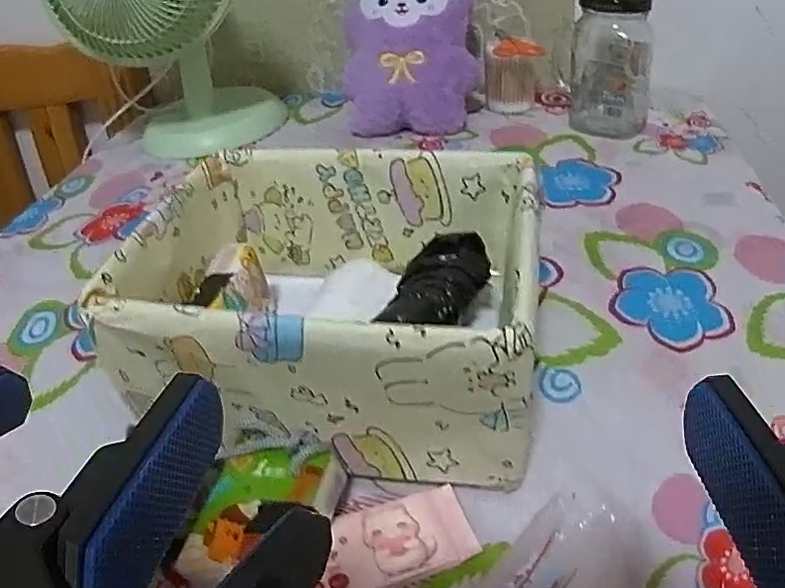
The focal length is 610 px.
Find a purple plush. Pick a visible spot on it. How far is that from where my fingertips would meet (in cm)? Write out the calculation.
Where the fingertips would meet: pixel (456, 381), depth ≈ 12.9 cm
Purple plush: pixel (408, 40), depth ≈ 59.5 cm
Ahead = object depth − fingertip depth = 59.5 − 12.9 = 46.6 cm
Right of the fingertips ≈ -4.4 cm
Down from the fingertips ≈ -21.0 cm
Distance = √(ahead² + right² + down²) = √(46.6² + (-4.4)² + (-21.0)²) = 51.3 cm
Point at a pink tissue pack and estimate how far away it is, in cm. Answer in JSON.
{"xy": [403, 540], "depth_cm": 23.1}
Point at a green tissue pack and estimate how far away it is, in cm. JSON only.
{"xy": [249, 511], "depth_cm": 22.0}
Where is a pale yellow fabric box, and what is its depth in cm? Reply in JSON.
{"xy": [309, 367], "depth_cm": 22.8}
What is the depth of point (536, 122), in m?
0.64
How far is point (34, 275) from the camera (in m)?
0.42
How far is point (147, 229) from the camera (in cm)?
28.9
